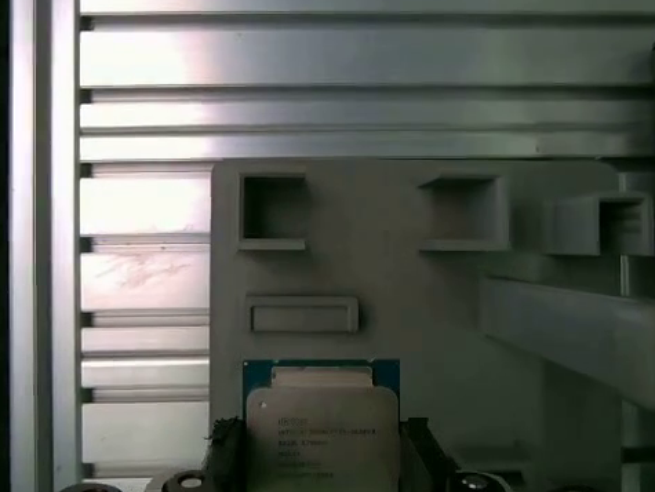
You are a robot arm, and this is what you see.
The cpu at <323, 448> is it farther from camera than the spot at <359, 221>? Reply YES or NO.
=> NO
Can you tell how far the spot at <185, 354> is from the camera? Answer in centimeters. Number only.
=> 28.8
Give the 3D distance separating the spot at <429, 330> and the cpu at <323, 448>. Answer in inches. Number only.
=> 5.9
